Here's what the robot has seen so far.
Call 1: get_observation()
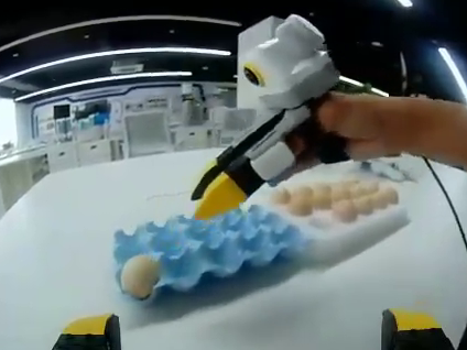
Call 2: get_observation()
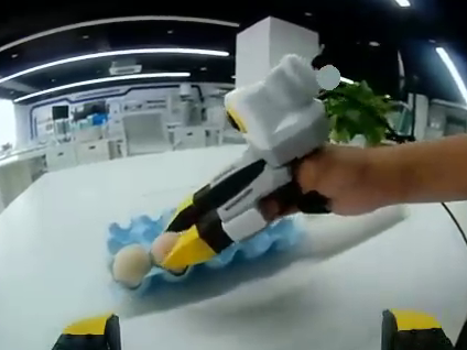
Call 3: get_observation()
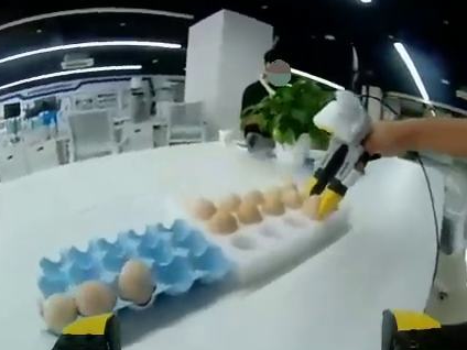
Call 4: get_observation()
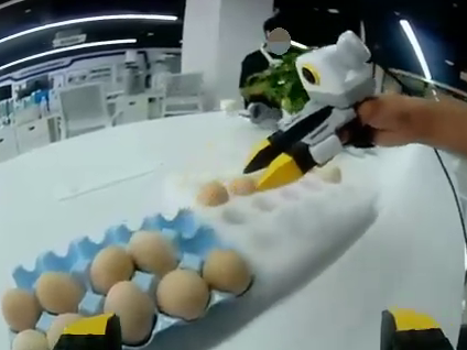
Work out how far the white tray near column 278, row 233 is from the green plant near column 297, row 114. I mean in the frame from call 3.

About 56.5 cm

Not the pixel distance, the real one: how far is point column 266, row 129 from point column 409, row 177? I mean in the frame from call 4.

About 54.2 cm

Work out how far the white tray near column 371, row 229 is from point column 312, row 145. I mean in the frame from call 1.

About 22.1 cm

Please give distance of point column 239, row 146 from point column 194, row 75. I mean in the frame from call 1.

About 677.7 cm

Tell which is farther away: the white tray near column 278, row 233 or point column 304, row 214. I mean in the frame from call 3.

Point column 304, row 214

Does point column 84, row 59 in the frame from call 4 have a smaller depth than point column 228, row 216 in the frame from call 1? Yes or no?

No

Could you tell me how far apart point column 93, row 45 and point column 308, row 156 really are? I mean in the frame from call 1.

About 523.6 cm

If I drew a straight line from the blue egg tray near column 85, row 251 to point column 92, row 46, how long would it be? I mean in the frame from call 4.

About 631.9 cm

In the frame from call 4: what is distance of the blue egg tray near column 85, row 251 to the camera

About 20.5 cm

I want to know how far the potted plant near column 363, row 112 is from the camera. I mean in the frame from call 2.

About 74.6 cm

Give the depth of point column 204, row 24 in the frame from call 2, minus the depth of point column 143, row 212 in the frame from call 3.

334.7 cm

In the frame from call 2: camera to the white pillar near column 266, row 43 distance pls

About 317.4 cm

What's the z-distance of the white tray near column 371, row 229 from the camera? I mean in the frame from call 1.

About 32.1 cm

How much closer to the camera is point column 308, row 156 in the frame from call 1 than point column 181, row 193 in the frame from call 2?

30.3 cm

